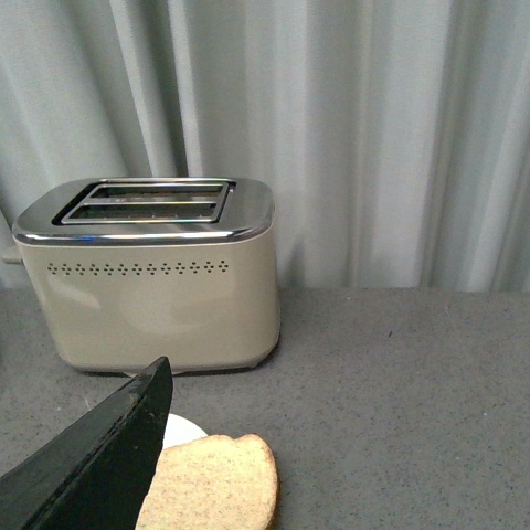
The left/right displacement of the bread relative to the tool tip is eight centimetres left.
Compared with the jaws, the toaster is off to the left.
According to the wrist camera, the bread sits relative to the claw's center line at twenty-six centimetres down.
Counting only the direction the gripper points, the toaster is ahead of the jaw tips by twenty-eight centimetres.
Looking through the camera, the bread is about thirty-six centimetres away.
